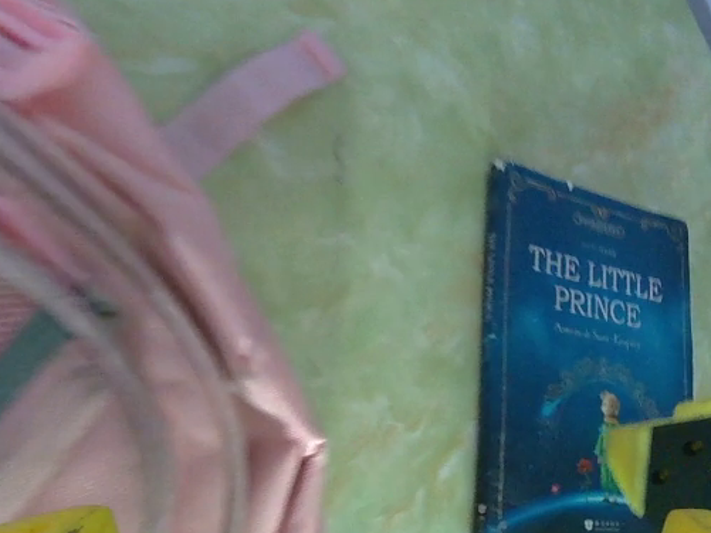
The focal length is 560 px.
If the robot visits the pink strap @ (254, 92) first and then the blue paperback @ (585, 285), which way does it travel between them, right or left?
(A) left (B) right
B
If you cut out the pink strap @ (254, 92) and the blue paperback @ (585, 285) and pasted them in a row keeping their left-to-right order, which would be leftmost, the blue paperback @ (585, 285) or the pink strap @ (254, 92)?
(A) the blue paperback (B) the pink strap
B
